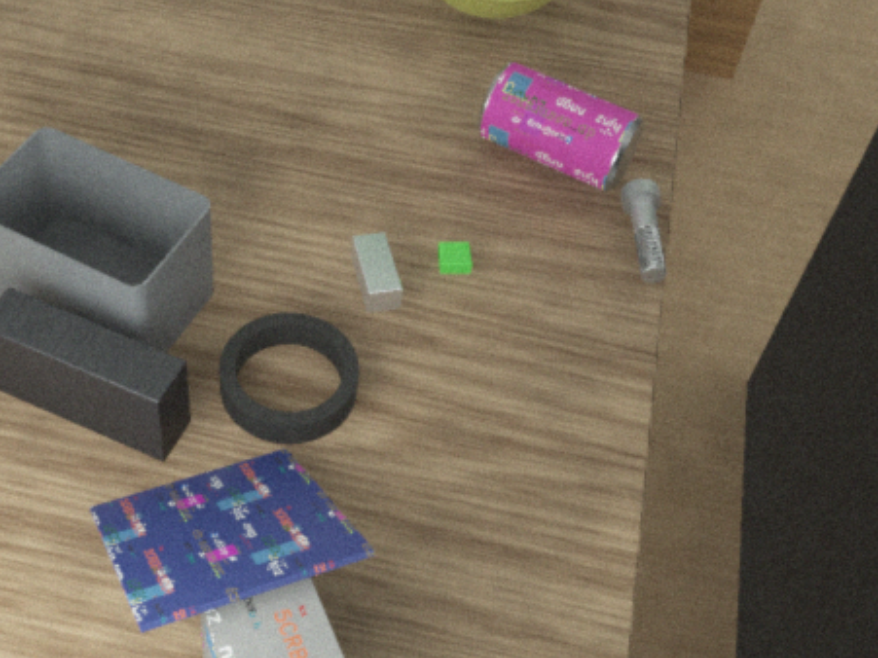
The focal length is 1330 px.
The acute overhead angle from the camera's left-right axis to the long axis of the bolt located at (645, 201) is 88 degrees.
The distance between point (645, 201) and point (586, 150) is 6.2 centimetres.
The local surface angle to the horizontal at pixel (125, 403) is 90 degrees.
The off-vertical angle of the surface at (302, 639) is 90 degrees.
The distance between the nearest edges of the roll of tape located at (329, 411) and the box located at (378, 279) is 4.1 centimetres.
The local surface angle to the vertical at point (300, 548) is 55 degrees.
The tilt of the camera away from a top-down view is 39 degrees.
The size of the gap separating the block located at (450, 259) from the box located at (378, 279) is 3.9 centimetres.
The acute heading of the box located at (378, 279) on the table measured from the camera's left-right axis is 75 degrees.
